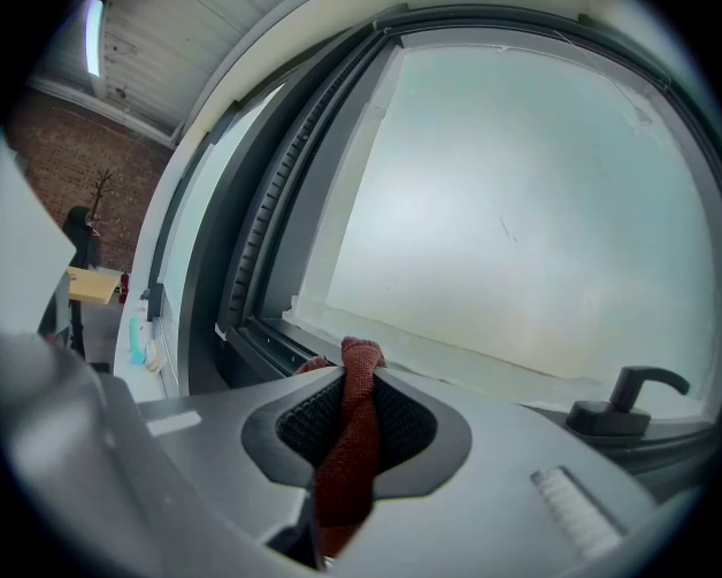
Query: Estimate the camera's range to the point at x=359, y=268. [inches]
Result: Maybe 7.8 inches.
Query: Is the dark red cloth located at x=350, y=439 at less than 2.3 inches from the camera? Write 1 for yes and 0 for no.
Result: 0
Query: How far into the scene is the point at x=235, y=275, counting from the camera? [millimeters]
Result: Its depth is about 163 millimeters.
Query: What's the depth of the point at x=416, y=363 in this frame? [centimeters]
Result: It's roughly 15.7 centimeters from the lens.
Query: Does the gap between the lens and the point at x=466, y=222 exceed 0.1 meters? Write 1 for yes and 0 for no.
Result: 1
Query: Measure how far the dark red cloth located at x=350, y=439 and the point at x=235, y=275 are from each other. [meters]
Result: Straight line: 0.182 meters.
